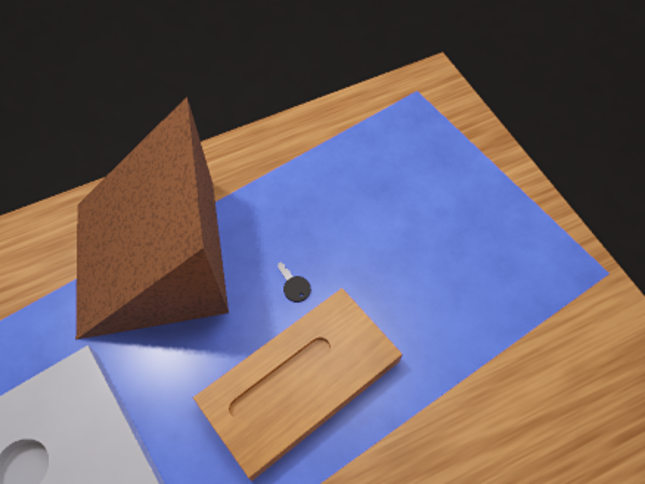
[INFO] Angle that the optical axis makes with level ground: 60°
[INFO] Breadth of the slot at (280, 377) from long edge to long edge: 0.8 in
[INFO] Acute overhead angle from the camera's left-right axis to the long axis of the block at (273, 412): 39°
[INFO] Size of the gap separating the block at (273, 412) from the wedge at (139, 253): 2.2 in
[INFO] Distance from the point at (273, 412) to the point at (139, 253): 7.2 in
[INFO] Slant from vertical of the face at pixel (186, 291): 0°
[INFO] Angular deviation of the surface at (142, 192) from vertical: 49°
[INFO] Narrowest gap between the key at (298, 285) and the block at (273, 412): 0.8 in
